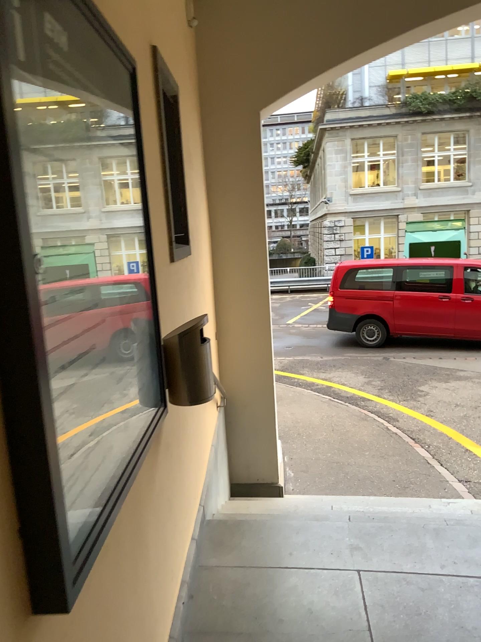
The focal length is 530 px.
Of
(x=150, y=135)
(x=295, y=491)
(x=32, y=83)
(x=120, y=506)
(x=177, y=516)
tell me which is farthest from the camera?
(x=295, y=491)

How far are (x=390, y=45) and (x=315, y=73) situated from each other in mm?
574

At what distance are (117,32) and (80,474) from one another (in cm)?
142

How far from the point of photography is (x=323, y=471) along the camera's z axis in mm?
4688

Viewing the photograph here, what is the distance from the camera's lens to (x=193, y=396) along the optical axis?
204 centimetres

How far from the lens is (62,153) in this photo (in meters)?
1.03

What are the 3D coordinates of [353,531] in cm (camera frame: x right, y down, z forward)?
(55, 104, 255)

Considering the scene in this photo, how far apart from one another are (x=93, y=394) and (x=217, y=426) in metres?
2.58

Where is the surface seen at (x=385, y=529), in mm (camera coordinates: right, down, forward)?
(705, 1035, 2557)

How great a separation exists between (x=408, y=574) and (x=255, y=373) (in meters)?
2.49

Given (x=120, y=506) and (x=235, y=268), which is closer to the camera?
(x=120, y=506)

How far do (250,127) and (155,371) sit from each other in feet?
9.64

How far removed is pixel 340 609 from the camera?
6.75 feet

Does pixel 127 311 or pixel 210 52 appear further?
pixel 210 52

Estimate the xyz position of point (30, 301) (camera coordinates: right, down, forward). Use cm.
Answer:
(-31, -2, 78)

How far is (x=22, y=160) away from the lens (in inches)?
31.1

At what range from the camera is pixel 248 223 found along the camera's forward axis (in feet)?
14.2

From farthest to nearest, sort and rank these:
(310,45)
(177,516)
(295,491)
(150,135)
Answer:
(295,491) → (310,45) → (177,516) → (150,135)

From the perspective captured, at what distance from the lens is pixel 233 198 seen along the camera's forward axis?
4.31 m

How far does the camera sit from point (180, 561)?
215 cm

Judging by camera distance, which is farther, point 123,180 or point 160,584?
point 160,584

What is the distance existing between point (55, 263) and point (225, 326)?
3.51 m

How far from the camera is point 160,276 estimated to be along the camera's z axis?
219 centimetres
